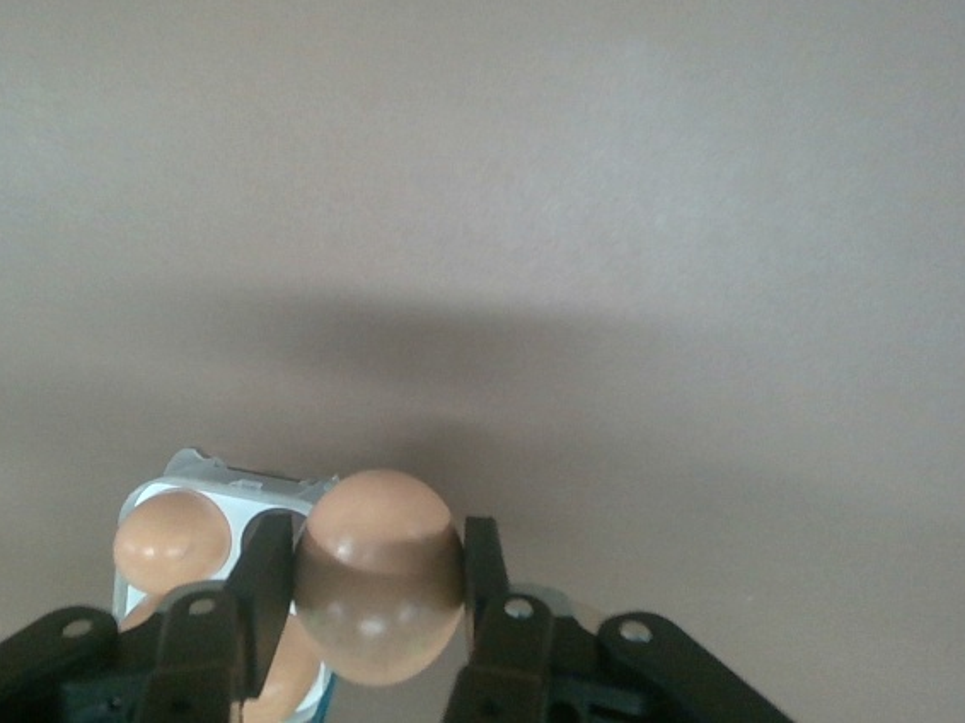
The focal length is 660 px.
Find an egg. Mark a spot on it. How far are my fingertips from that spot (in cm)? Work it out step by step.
Where the fingertips would meet: at (381, 556), depth ≈ 16.4 cm
Egg: at (377, 575), depth ≈ 14.1 cm
Forward = object depth − fingertip depth = 14.1 − 16.4 = -2.3 cm
Right of the fingertips ≈ 0.1 cm
Down from the fingertips ≈ -0.4 cm
Straight-line distance = √(forward² + right² + down²) = √((-2.3)² + 0.1² + (-0.4)²) = 2.3 cm
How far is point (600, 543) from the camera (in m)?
0.290
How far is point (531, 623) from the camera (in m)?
0.112
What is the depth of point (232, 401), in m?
0.314
